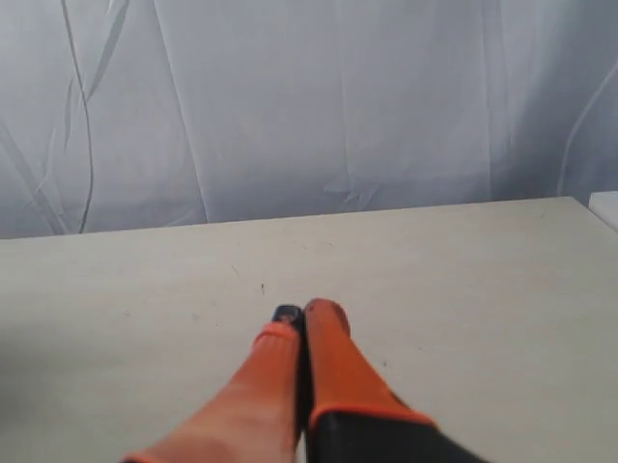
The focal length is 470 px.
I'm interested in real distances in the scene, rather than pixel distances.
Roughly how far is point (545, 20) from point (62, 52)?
2.119 ft

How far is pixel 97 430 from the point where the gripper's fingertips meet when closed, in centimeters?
34.5

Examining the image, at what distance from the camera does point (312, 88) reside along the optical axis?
2.197 ft

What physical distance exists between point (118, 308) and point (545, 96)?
0.615m

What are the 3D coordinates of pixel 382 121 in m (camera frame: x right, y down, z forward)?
(0.108, -0.130, 0.688)

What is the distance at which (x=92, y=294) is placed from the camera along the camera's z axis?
1.823 ft

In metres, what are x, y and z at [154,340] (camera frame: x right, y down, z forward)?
(-0.151, 0.128, 0.472)

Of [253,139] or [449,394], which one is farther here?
[253,139]

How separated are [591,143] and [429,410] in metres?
0.517

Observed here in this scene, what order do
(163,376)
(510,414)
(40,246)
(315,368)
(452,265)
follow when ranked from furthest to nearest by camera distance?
(40,246) > (452,265) > (163,376) > (510,414) > (315,368)

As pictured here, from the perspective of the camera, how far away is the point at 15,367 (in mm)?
456

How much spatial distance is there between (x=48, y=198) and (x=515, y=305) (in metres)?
0.692

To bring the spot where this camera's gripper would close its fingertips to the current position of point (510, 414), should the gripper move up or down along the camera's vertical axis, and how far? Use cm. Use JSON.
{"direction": "down", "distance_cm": 12.1}

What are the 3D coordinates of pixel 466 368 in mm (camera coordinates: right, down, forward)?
(134, 134, 405)

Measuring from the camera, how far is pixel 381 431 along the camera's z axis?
0.216 ft

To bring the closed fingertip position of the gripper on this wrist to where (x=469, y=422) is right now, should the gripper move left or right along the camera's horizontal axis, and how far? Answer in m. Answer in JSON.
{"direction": "right", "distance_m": 0.121}

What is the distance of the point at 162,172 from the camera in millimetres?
738

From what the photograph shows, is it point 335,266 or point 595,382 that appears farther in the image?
point 335,266

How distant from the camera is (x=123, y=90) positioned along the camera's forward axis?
0.681 m

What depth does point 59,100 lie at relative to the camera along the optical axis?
69.1 centimetres

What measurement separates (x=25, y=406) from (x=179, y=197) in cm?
39.5

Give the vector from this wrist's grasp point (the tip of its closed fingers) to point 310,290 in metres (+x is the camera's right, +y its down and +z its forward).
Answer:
(0.003, 0.056, 0.400)

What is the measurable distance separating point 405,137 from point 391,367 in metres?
0.381

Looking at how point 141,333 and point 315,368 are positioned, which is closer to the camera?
point 315,368

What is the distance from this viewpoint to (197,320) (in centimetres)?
49.3

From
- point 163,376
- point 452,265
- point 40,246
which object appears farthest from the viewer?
point 40,246

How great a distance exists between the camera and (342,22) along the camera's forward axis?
0.629m
